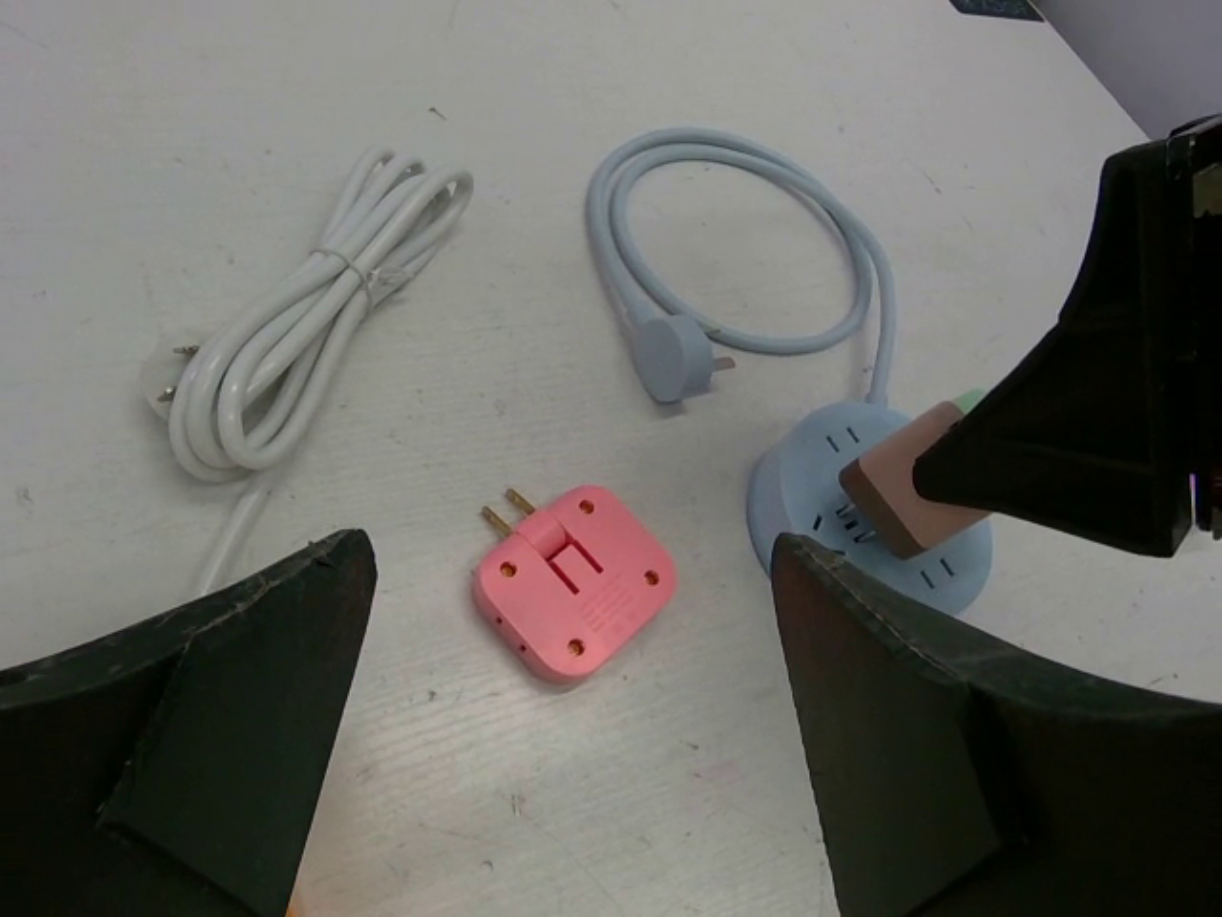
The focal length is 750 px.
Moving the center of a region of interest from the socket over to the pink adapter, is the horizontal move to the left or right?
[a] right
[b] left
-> [b] left
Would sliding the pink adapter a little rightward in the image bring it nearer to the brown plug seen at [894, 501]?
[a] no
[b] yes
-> [b] yes
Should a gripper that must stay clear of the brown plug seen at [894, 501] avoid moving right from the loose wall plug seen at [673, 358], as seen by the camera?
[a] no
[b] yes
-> [b] yes
